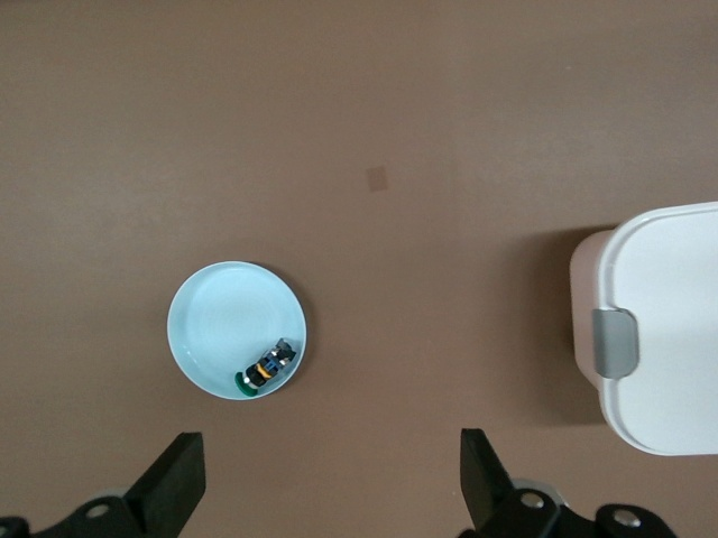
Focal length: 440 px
| left/right shift for the light-blue dish at x=232, y=308 (centimeters; use signs: + is right) | -16.3 |
| gripper advance needed to reach the light-blue dish at x=232, y=308 (centimeters) | 41.2 |
